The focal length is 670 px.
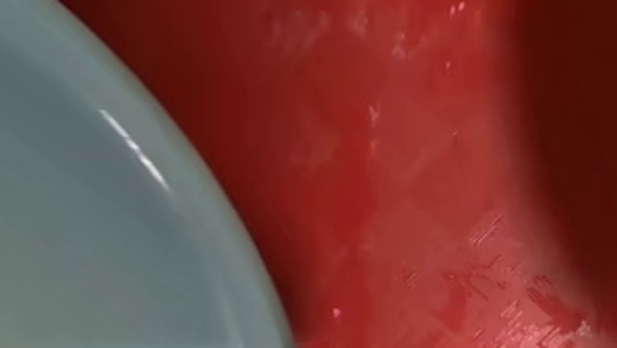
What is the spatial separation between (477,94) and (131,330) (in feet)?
0.226

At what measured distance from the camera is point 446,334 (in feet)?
0.364

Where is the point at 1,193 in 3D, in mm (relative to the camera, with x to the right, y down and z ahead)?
(-50, 3, 110)

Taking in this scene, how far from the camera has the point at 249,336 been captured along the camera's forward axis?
11.3 cm

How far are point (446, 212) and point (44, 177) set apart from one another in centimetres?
6.5

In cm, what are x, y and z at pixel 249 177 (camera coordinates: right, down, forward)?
(-0.9, 0.1, 10.6)

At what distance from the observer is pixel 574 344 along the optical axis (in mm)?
110

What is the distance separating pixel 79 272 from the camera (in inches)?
4.43

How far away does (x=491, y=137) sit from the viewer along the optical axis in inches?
4.06

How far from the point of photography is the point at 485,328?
0.110 meters

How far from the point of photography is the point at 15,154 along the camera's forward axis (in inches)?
4.26

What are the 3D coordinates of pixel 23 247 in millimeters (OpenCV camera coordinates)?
(-47, 12, 112)

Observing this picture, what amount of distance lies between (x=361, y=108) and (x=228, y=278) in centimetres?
3.5

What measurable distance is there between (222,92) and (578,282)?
0.065m

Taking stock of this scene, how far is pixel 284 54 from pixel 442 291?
4.5 cm

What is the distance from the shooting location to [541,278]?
0.108 metres

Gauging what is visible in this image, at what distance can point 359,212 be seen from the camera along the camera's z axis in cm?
10.7
